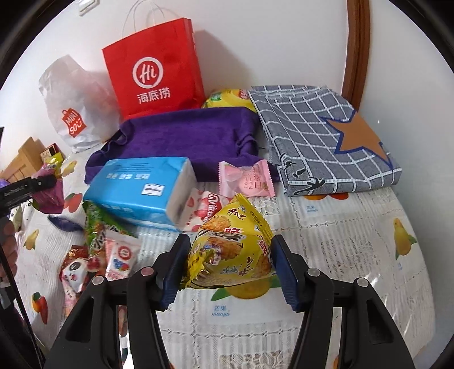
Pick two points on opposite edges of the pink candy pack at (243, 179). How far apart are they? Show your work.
True size ≈ 6.9 cm
Endpoints: (219, 180), (270, 178)
Apparent size = √((270 − 219)² + (180 − 178)²) = 51 px
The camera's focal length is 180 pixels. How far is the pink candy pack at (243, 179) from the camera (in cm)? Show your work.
Depth = focal length × true size / apparent size = 180 × 6.9 / 51 = 24.4 cm
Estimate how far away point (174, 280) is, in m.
0.073
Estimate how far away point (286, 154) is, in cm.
22.5
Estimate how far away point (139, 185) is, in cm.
18.4
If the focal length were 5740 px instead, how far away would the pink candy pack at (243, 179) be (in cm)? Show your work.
Depth = focal length × true size / apparent size = 5740 × 6.9 / 51 = 776.6 cm
